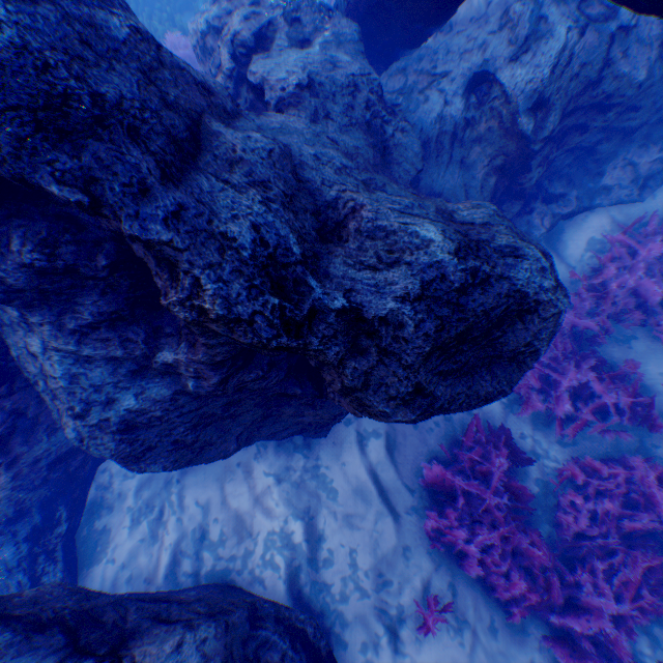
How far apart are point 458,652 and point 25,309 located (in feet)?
20.1

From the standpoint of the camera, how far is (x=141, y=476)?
19.4ft

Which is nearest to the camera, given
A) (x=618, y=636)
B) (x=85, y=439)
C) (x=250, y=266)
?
(x=250, y=266)

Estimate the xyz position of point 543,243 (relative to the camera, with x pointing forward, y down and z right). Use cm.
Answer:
(681, -180, 435)

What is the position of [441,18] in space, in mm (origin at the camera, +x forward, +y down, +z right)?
(4191, -3962, 1395)

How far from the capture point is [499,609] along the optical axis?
4367 millimetres

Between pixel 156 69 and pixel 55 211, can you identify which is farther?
pixel 55 211

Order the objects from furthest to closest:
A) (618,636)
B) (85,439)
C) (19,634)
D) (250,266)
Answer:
(618,636) > (85,439) > (19,634) > (250,266)

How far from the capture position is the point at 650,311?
18.9 ft

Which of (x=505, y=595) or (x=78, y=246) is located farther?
(x=505, y=595)

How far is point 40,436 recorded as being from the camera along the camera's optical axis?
14.8ft

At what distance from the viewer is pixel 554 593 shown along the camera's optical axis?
4.24 meters

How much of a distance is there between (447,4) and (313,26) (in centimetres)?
185

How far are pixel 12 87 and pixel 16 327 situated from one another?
105 inches

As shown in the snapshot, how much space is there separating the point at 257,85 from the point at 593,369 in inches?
271

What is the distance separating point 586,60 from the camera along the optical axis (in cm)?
440

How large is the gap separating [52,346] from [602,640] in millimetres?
7291

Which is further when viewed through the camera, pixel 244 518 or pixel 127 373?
pixel 244 518

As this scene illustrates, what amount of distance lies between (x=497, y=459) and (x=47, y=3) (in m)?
6.52

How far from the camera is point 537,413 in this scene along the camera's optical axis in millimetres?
5812

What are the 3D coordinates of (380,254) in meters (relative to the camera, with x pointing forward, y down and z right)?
(2.68, -0.62, 0.40)

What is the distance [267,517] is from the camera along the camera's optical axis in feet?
16.4

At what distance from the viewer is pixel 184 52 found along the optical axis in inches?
350
